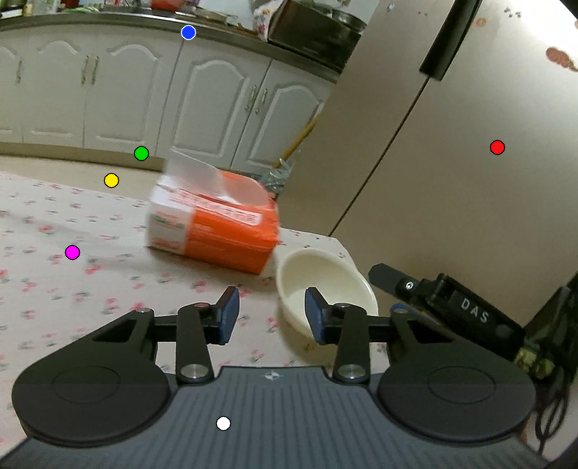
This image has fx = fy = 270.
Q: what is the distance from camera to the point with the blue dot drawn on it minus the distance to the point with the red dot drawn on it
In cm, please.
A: By about 43.5 cm.
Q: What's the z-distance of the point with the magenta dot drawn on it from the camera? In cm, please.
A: Its depth is about 21.7 cm.
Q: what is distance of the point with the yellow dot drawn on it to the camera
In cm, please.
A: 99.1 cm.
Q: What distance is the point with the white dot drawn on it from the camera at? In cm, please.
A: About 4.4 cm.
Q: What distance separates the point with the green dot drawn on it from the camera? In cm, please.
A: Its depth is about 104.4 cm.
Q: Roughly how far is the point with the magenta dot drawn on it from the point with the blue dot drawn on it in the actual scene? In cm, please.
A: approx 91.8 cm
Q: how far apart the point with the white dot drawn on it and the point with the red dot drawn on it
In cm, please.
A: The distance is about 48.4 cm.
